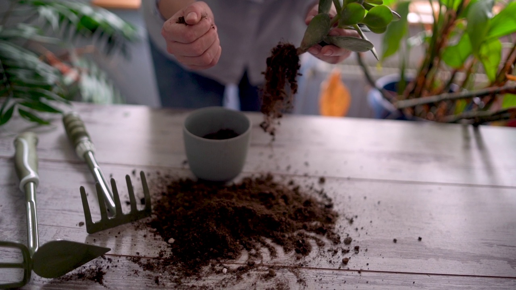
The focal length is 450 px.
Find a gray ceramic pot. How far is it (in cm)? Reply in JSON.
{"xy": [216, 150], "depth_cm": 66.7}
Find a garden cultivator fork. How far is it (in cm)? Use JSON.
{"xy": [102, 185], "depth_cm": 67.3}
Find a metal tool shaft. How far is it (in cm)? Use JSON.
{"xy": [31, 218], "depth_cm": 60.4}
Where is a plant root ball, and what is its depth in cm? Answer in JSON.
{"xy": [279, 84], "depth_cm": 69.2}
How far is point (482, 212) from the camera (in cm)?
70.5
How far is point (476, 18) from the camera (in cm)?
74.2
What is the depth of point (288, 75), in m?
0.688
